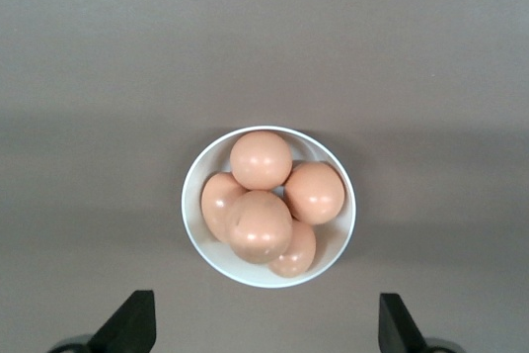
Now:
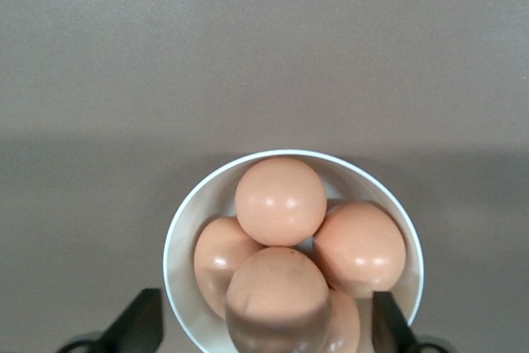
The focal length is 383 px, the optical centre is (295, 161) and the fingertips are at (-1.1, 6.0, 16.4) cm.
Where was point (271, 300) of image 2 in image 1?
[252, 219]
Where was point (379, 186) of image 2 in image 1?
[325, 151]
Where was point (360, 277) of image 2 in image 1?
[313, 209]
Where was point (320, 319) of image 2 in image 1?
[284, 234]
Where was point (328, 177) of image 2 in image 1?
[294, 145]
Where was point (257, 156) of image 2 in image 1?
[244, 130]
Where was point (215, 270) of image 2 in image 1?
[217, 208]
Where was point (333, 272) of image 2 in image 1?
[295, 207]
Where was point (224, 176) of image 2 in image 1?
[221, 144]
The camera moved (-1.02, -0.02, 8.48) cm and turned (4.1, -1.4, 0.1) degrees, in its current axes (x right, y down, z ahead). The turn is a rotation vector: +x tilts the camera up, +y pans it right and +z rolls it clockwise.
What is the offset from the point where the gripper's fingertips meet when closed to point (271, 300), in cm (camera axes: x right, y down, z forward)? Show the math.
In image 1: (252, 219)
Lens distortion: small
Corrected for the turn = (252, 219) rotated by (-4.1, 1.4, -0.1) degrees = (261, 247)
Parallax in y = 247 - 300 = -53 px
Pixels from centre = 247 - 161 = 86 px
Depth = (focal length * move down - pixels from centre * move ahead) / parallax = (383 * (-0.02) - 86 * 8.48) / (-53) = (-7.66 - 729.28) / (-53) = -736.94 / (-53) = 13.9 cm
Right of the camera = (x - centre x) * depth / focal length = (271 - 295) * 13.9 / 383 = -0.9 cm
Down from the camera = (y - centre y) * depth / focal length = (300 - 161) * 13.9 / 383 = 5.0 cm
From the fingertips = (right, down, depth) - fingertips = (-0.9, 5.0, 13.9) - (-1.1, 6.0, 16.4) = (0.2, -1.0, -2.5) cm
Would closing now pinch that exact spot? maybe
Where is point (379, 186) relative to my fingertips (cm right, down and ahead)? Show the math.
In image 1: (325, 151)
Lens distortion: small
Corrected for the turn = (325, 151) rotated by (-4.1, 1.4, -0.1) degrees = (334, 178)
Parallax in x = 334 - 379 = -45 px
Pixels from centre = 334 - 295 = 39 px
Depth = (focal length * move right - pixels from centre * move ahead) / parallax = (383 * (-1.02) - 39 * 8.48) / (-45) = (-390.66 - 330.72) / (-45) = -721.38 / (-45) = 16.0 cm
Right of the camera = (x - centre x) * depth / focal length = (379 - 295) * 16.0 / 383 = 3.5 cm
Down from the camera = (y - centre y) * depth / focal length = (186 - 161) * 16.0 / 383 = 1.0 cm
From the fingertips = (right, down, depth) - fingertips = (3.5, 1.0, 16.0) - (-1.1, 6.0, 16.4) = (4.6, -5.0, -0.4) cm
Would closing now pinch that exact spot? no
